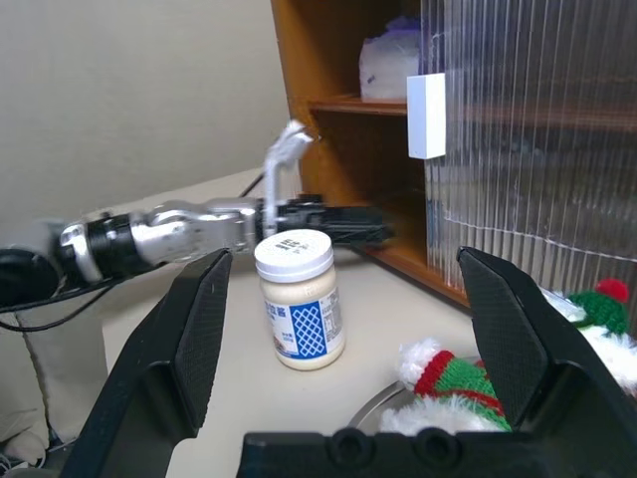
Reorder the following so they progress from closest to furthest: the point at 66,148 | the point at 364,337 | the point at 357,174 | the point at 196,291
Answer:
the point at 196,291 < the point at 364,337 < the point at 357,174 < the point at 66,148

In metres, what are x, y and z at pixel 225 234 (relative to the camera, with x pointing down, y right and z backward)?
(-0.004, -0.084, -0.374)

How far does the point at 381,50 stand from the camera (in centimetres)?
35.2

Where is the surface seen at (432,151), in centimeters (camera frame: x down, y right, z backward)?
(-6.3, 8.6, -28.6)

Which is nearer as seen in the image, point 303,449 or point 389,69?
point 303,449

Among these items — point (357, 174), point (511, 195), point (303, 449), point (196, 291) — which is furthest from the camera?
point (357, 174)

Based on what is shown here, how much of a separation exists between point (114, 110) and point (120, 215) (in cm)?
64.9

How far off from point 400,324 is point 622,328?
16.6cm

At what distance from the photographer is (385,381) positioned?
0.918 feet

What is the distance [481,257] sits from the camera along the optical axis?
10.0cm

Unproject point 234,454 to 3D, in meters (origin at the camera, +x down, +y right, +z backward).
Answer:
(0.136, -0.050, -0.247)

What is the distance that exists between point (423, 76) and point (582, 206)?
0.13m

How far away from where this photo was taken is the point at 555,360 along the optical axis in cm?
6.7

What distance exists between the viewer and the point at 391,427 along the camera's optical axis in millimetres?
198

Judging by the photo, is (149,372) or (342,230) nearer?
(149,372)

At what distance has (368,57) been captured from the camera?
0.37 metres

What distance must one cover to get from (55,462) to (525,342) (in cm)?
129.8

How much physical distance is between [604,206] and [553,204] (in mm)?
27

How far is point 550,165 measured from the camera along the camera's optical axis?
0.23 metres

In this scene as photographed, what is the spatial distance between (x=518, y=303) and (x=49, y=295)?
36.0 centimetres

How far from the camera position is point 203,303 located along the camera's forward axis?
0.276ft

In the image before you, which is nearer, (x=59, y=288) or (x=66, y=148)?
(x=59, y=288)

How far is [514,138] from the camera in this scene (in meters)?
0.24
